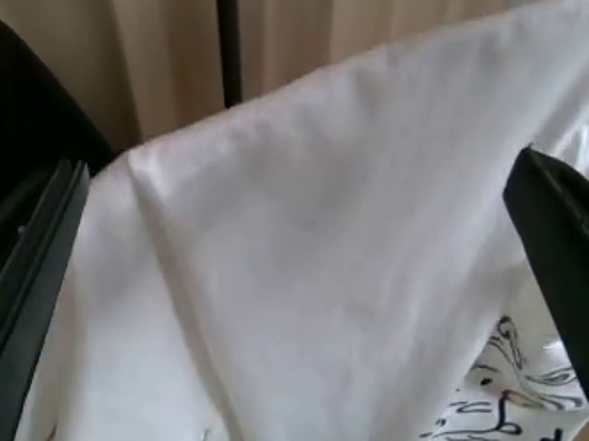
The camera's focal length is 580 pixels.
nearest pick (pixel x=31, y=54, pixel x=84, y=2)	pixel x=31, y=54
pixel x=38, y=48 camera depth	61.7 centimetres
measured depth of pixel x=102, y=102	72.1 centimetres
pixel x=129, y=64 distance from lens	71.2 centimetres
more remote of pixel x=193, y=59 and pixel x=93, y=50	pixel x=193, y=59
